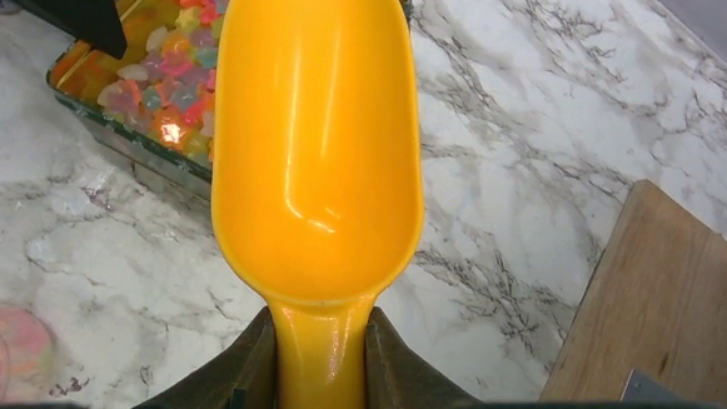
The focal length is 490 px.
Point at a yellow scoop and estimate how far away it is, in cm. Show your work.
Position in the image: (319, 203)
Opposite edges: (223, 250), (413, 250)
Size in pixels = 413 - 223 = 190 px
True size: about 5.0 cm
Distance = focal length * true size / size in pixels = 490 * 5.0 / 190 = 12.9 cm
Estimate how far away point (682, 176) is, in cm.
50.4
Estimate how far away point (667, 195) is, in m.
0.48
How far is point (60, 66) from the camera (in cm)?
29.4
